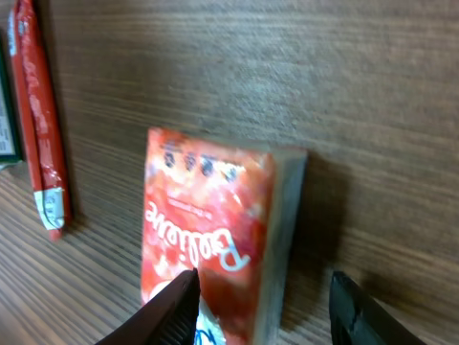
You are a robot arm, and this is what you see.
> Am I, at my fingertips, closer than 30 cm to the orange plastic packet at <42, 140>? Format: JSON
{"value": true}
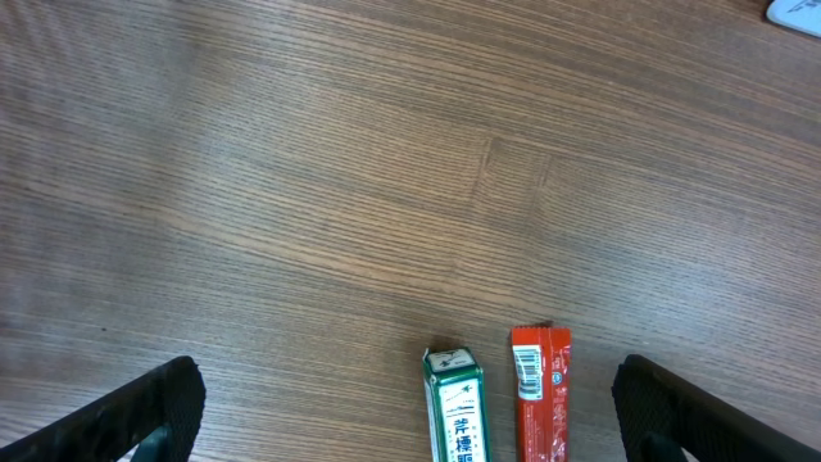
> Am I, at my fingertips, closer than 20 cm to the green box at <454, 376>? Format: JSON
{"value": true}
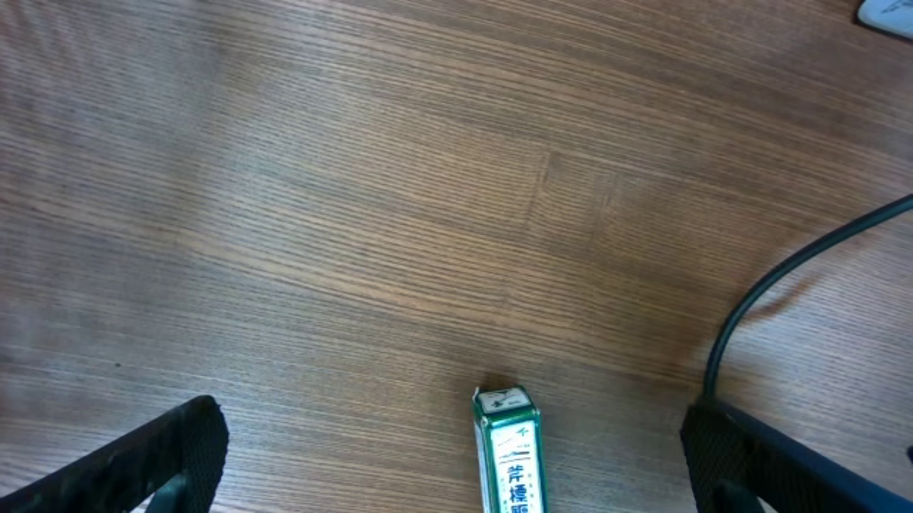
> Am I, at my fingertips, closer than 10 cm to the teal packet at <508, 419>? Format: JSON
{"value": false}
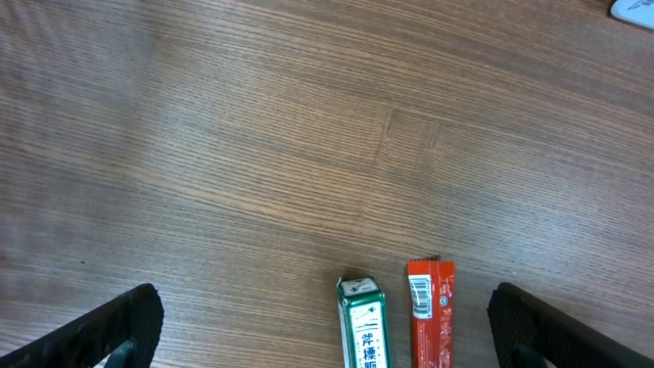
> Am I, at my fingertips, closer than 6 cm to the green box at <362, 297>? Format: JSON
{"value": false}
